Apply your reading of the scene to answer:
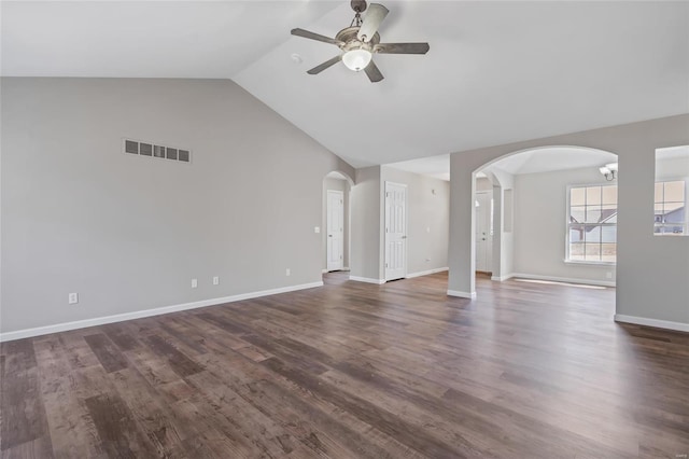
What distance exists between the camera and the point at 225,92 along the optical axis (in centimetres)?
513

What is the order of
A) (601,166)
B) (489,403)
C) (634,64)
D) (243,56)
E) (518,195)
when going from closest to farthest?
(489,403)
(634,64)
(243,56)
(601,166)
(518,195)

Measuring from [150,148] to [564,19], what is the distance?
5.08 m

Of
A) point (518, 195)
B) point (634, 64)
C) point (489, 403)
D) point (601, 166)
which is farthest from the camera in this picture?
point (518, 195)

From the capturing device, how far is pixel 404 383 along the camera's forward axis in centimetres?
249

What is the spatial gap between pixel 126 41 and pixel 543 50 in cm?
430

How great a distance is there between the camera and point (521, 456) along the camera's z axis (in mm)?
1682

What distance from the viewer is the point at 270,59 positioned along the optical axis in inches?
174

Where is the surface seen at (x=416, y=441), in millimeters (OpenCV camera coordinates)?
(417, 1231, 1811)

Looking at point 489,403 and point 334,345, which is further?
point 334,345

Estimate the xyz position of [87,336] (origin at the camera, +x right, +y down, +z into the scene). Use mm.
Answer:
(-2946, 1229, 3570)

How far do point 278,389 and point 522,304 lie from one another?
14.1 feet

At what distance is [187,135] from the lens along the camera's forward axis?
474 centimetres

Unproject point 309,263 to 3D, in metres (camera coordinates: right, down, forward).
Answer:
(-0.73, 0.70, 6.45)

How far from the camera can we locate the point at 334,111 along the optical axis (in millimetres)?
5254

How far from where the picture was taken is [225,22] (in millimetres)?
3225

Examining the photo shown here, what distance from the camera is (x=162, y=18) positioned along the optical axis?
2895 millimetres

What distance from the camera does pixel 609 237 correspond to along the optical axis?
21.6 feet

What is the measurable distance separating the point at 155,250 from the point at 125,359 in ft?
6.05

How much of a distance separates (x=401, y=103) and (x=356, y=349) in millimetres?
3483

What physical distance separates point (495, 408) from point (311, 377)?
1.38 m

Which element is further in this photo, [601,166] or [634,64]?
[601,166]

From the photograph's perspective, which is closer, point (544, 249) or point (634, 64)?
point (634, 64)
